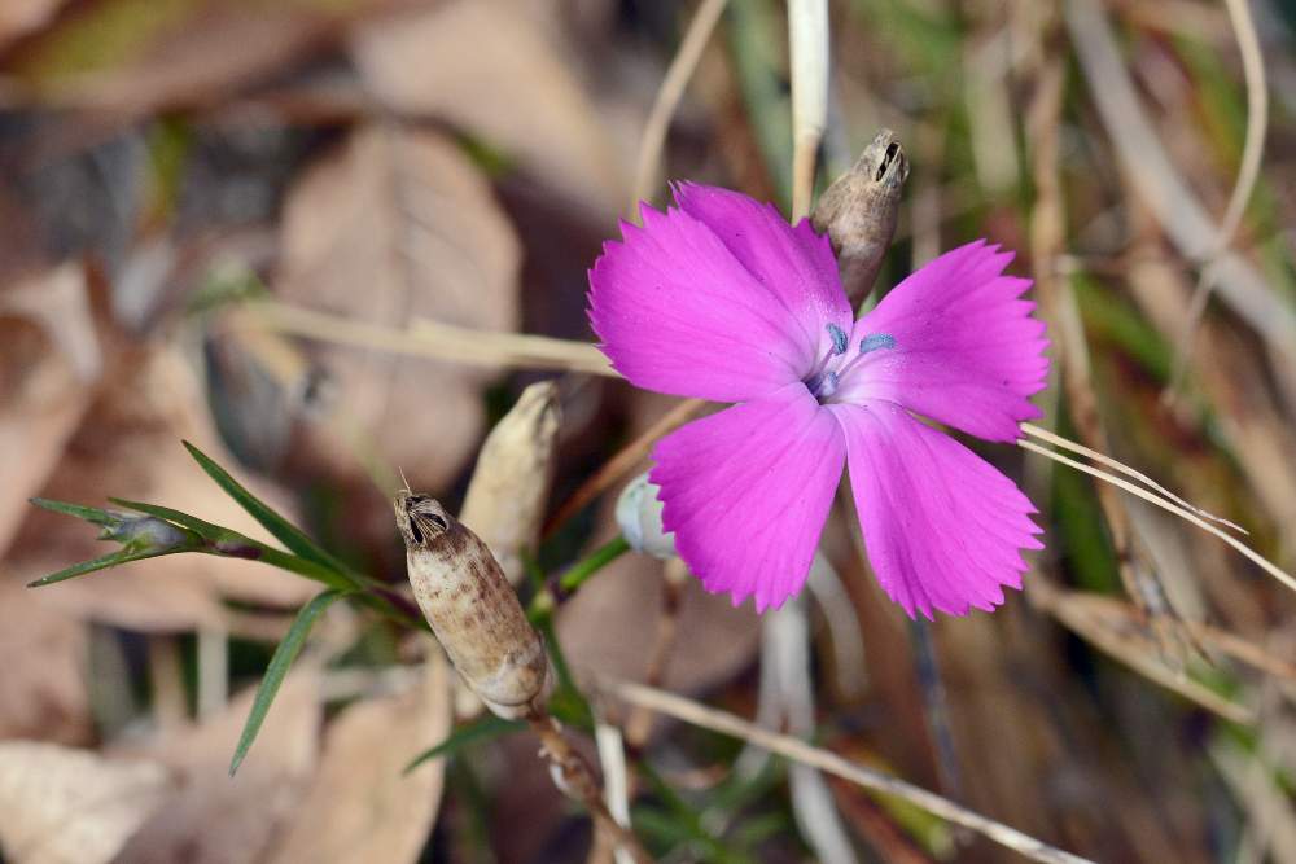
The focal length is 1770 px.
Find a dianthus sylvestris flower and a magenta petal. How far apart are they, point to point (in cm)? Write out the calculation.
Dianthus sylvestris flower: pixel (823, 402), depth ≈ 10.0 cm
Magenta petal: pixel (751, 492), depth ≈ 9.4 cm
Offset in the image plane ≈ 0.7 cm
Depth offset = 10.0 − 9.4 = 0.6 cm
Distance = √(offset in the image plane² + depth offset²) = √(0.7² + 0.6²) = 0.9 cm
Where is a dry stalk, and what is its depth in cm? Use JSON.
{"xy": [1075, 343], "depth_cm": 13.1}
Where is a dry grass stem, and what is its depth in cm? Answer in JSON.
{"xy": [438, 342], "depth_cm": 13.6}
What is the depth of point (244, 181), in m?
0.162
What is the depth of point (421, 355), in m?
0.139
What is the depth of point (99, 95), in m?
0.150
